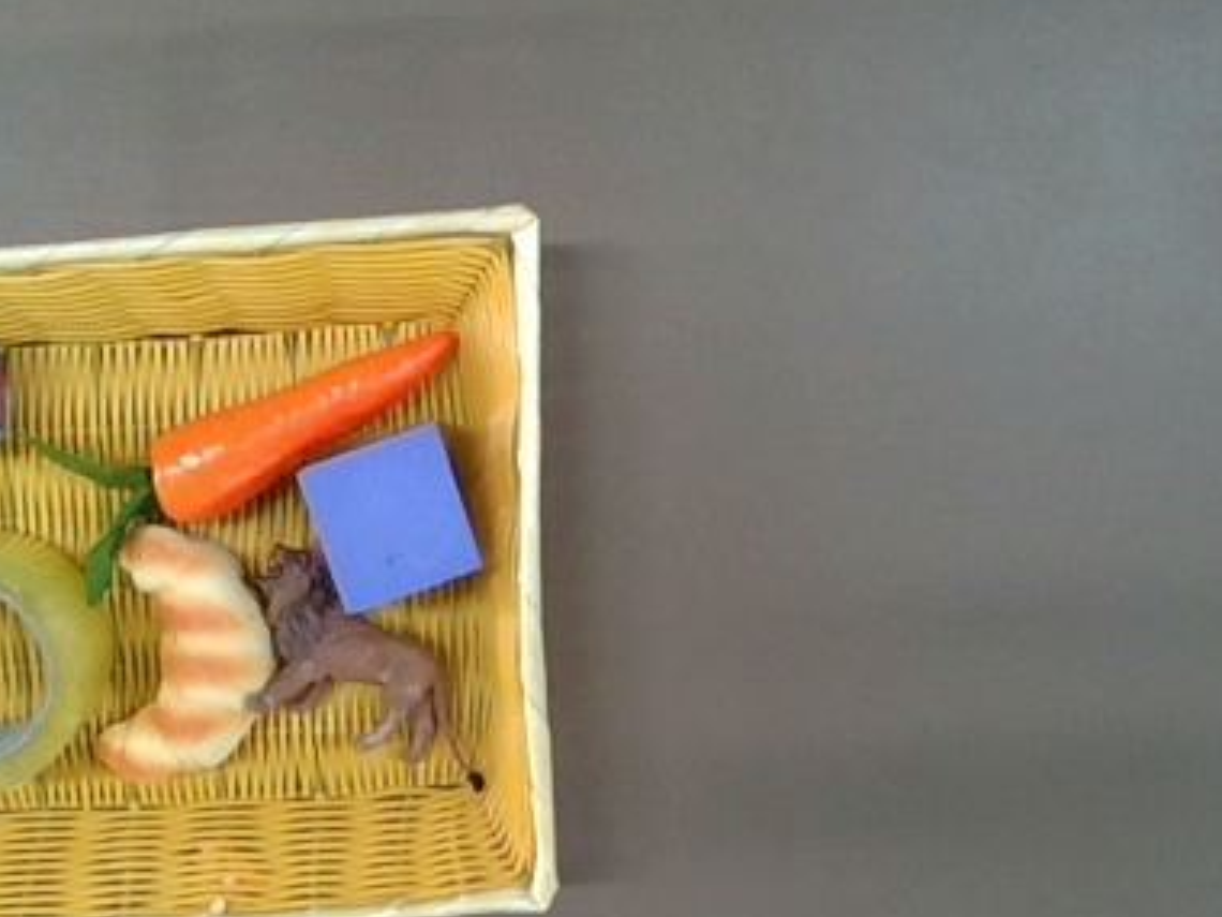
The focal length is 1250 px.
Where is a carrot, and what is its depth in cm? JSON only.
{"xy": [210, 464], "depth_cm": 52.5}
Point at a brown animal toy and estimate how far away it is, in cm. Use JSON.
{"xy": [329, 645], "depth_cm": 54.2}
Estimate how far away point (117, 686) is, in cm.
57.9
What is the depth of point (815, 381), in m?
0.55
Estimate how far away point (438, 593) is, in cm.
56.1
